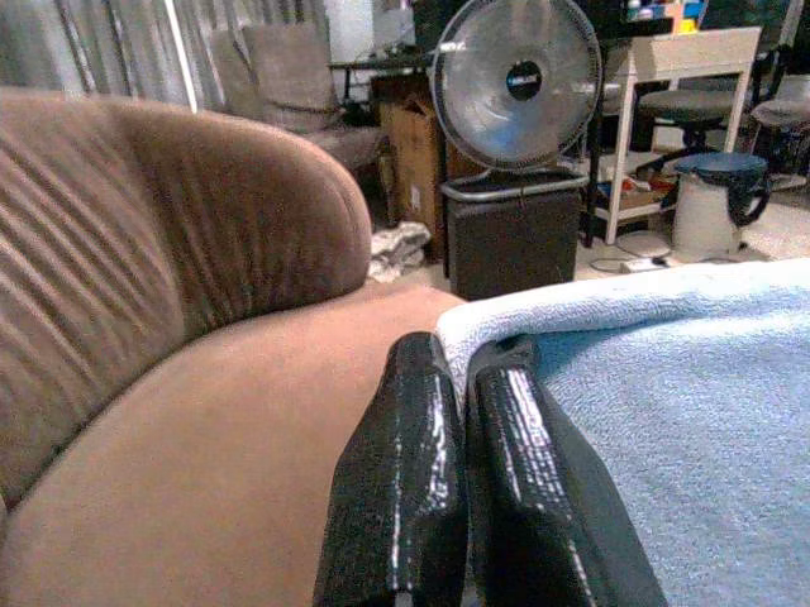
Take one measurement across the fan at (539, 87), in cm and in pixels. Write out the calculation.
True span ≈ 43.5 cm
Edge pixels: (432, 87), (599, 87)
Span in pixels = 599 - 432 = 167 px
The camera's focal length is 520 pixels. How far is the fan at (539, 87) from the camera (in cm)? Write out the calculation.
Depth = focal length * true span / span in pixels = 520 * 43.5 / 167 = 135.4 cm
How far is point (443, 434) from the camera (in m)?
0.068
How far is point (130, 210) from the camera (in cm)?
66.0
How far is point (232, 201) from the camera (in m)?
0.728
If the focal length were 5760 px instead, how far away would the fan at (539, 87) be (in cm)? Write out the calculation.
Depth = focal length * true span / span in pixels = 5760 * 43.5 / 167 = 1500.4 cm
